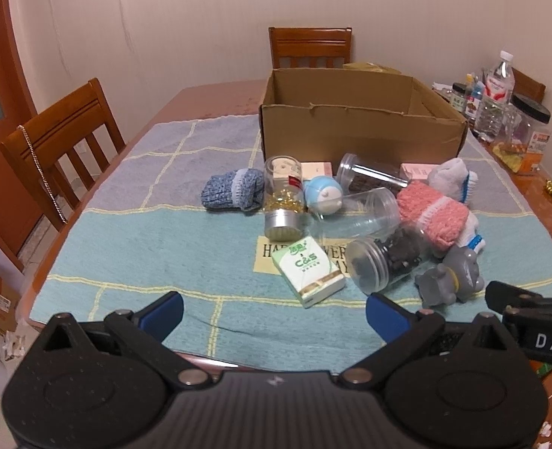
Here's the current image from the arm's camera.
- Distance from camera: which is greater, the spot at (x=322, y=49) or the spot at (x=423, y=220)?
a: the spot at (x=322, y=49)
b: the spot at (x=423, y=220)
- a
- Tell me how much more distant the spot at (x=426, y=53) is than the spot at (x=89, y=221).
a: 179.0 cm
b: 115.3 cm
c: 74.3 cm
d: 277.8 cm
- c
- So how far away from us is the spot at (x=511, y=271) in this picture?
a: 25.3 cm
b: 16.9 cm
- a
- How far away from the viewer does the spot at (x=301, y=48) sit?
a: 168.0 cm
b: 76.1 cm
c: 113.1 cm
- c
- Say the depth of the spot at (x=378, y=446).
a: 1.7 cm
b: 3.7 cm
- b
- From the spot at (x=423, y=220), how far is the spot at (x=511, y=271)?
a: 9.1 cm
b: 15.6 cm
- b
